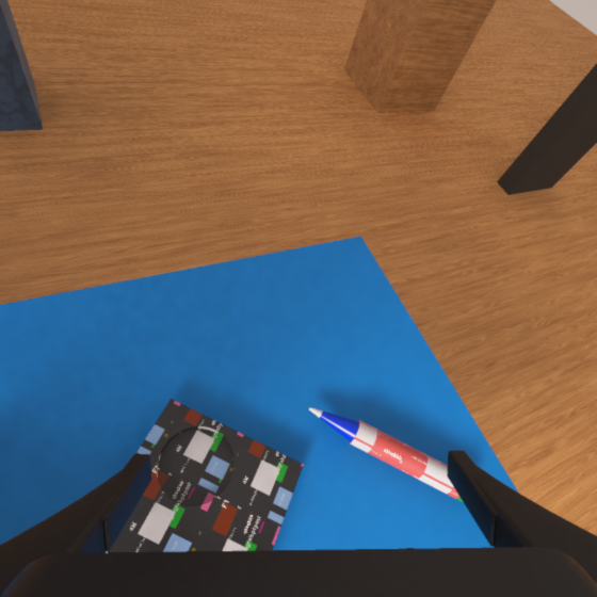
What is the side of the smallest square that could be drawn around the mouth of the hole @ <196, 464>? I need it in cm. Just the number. 5
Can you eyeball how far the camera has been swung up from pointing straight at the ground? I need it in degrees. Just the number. 36
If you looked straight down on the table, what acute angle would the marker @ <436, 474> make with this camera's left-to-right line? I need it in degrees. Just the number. 24
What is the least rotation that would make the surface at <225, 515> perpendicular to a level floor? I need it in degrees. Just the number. 90
